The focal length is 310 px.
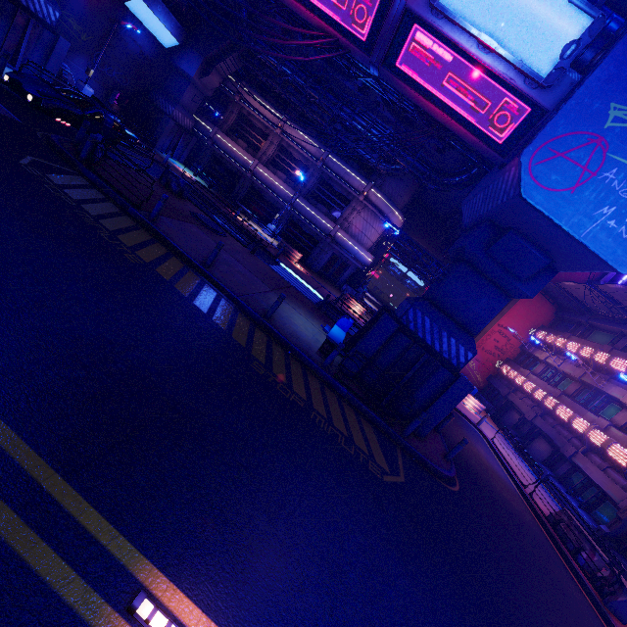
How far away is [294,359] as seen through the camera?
10.3m

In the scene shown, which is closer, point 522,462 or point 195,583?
point 195,583

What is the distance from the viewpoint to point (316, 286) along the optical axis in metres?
24.2

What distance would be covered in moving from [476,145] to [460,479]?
11316mm

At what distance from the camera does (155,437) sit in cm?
458

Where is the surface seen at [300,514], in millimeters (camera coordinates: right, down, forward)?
(-219, 3336, 5195)

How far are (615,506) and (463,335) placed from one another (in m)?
14.5

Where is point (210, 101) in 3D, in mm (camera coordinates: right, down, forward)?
(-10066, -20656, 30531)

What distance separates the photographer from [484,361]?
3406cm

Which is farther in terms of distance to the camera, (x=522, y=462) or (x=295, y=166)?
(x=295, y=166)

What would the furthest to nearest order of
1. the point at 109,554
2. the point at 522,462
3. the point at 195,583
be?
1. the point at 522,462
2. the point at 195,583
3. the point at 109,554

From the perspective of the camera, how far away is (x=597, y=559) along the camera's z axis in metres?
11.7

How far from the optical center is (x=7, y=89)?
13.4 m

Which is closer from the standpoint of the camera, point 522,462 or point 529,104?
point 529,104

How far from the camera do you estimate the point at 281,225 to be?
30312mm

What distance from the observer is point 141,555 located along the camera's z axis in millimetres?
3326

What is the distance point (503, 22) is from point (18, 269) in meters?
11.7

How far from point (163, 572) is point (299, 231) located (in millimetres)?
29155

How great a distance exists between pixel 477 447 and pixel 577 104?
16.0 metres

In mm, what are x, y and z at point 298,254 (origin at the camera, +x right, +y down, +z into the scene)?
(-1297, -5063, 26781)

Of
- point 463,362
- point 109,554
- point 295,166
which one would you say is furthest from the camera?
point 295,166

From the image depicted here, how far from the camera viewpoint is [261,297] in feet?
41.6

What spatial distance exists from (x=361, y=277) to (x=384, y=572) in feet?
110
